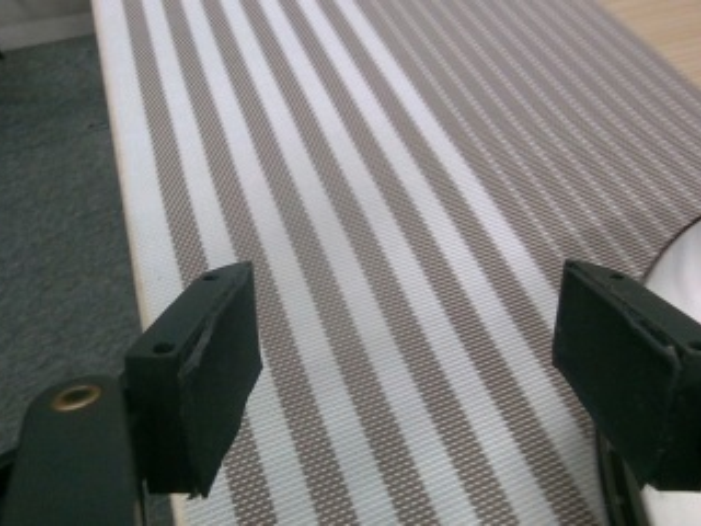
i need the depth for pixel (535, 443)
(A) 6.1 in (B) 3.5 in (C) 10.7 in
A
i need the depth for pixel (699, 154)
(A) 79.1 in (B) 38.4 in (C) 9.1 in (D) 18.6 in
C
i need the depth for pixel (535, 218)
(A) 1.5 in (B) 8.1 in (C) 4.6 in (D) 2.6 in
B
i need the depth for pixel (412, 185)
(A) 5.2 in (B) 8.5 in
B
